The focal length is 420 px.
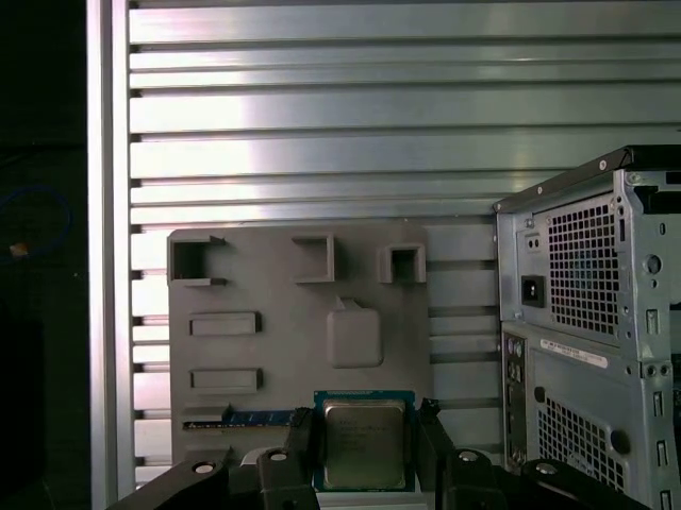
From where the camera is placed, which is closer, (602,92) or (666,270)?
(666,270)

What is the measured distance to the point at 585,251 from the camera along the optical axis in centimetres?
25.6

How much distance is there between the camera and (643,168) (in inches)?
7.80

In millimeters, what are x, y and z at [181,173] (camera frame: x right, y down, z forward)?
(-137, -76, 367)

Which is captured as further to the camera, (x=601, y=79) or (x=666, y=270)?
(x=601, y=79)

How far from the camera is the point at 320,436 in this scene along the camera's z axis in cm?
15.4

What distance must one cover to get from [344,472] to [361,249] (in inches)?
8.80

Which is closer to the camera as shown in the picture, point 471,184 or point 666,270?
point 666,270

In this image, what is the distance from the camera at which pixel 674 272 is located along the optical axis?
196 millimetres

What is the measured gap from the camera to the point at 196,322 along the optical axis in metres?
0.346

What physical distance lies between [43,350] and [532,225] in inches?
53.31

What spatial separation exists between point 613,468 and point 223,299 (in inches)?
11.29

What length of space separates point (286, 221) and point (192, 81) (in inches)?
5.92

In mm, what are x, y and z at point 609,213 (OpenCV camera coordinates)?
(151, -27, 233)

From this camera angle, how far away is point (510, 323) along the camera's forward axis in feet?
1.117

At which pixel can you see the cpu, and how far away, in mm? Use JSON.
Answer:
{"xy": [364, 447], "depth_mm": 155}

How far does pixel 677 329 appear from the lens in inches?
8.16

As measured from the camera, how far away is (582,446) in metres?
0.241
